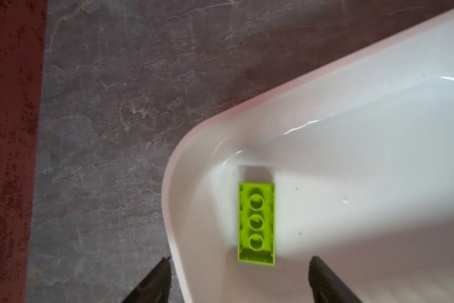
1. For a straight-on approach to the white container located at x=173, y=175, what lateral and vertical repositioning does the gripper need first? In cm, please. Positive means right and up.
(-4.2, 2.7)
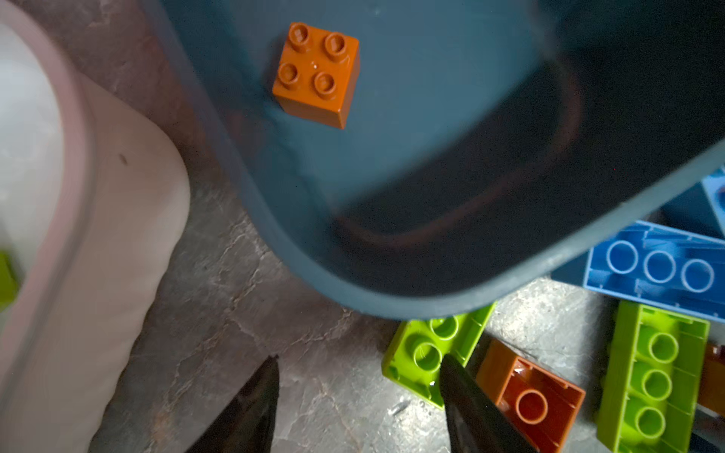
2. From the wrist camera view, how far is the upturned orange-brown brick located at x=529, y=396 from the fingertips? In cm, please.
8.0
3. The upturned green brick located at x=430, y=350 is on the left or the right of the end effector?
right
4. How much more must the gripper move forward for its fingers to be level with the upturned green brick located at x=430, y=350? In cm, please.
2.2
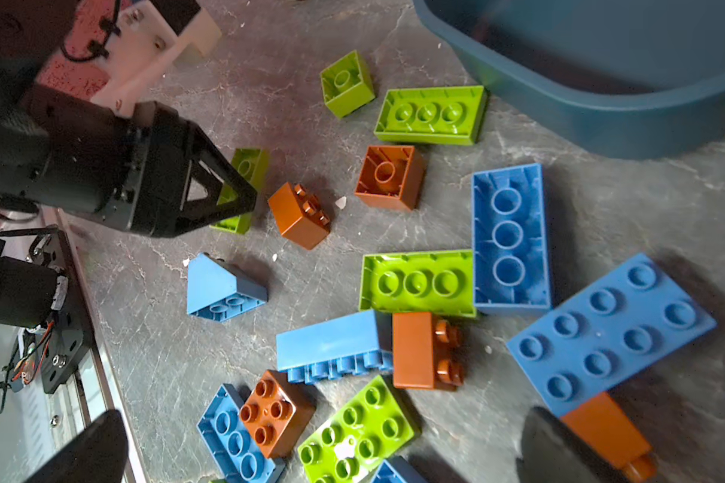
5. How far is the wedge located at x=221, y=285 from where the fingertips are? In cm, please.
18.8
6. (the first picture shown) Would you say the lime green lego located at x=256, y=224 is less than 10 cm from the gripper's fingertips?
yep
